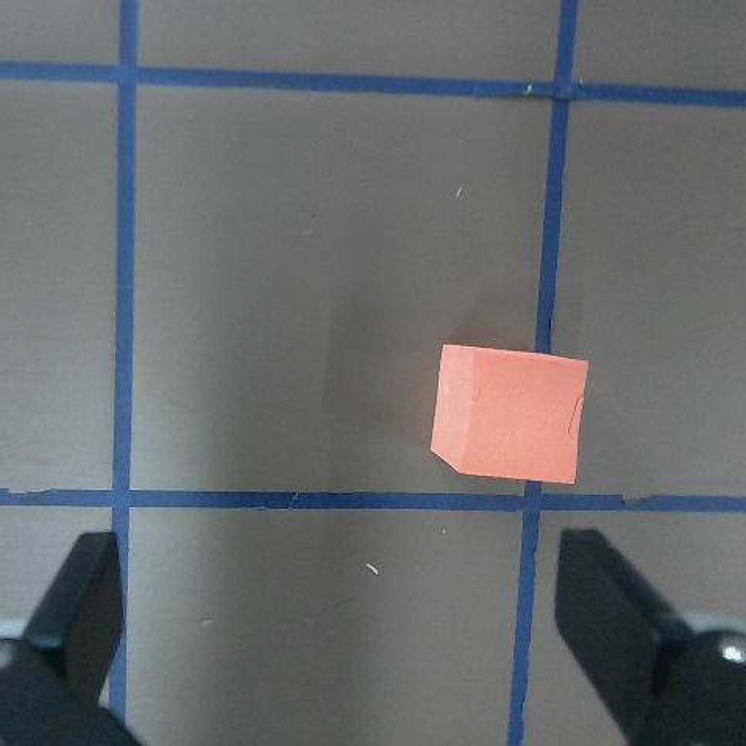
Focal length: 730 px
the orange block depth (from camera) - 387 millimeters
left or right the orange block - right
